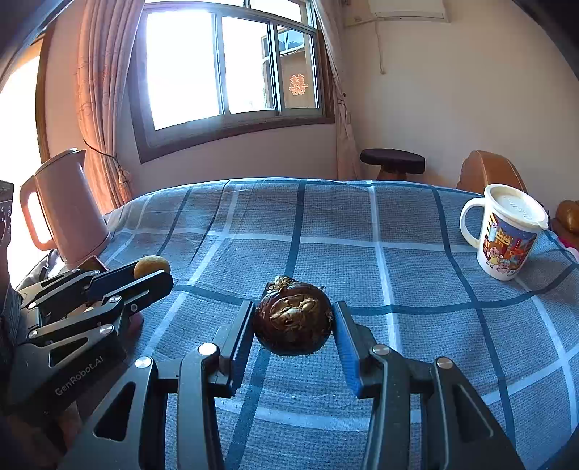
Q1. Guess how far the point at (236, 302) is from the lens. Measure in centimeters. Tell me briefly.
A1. Close to 21.3 centimetres.

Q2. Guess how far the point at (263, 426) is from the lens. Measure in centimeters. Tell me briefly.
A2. Close to 11.2 centimetres.

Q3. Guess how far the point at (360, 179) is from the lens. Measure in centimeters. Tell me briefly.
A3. Close to 225.8 centimetres.

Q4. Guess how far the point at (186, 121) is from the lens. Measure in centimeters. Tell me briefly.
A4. Close to 104.4 centimetres.

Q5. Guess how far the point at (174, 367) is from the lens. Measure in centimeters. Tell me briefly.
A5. Close to 6.9 centimetres.

